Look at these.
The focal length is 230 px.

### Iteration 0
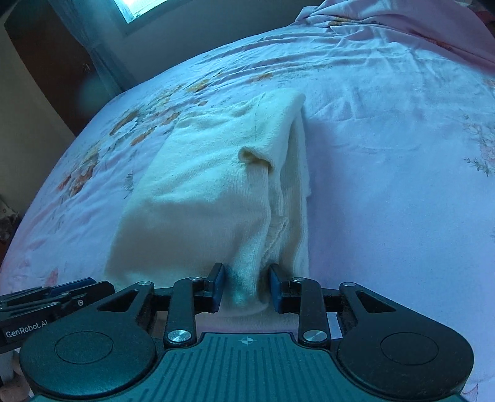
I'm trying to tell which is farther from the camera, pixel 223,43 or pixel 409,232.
pixel 223,43

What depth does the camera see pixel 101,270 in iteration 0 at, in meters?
0.227 meters


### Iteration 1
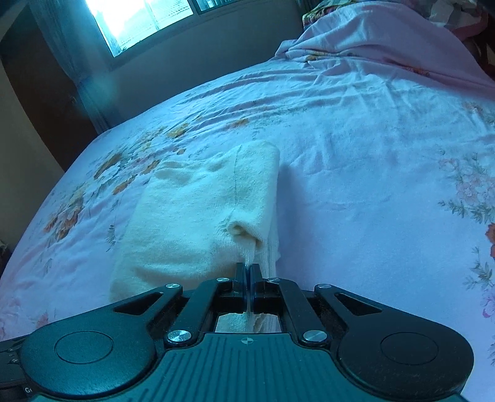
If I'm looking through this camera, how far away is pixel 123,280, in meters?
0.174 meters

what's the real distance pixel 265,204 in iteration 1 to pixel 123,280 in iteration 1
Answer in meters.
0.138 meters

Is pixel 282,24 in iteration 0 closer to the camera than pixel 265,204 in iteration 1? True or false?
false

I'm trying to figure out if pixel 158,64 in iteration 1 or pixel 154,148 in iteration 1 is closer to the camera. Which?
pixel 154,148 in iteration 1

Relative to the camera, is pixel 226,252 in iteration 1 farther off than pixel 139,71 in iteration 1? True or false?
false

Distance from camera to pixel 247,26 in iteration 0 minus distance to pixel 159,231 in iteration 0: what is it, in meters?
1.097 meters

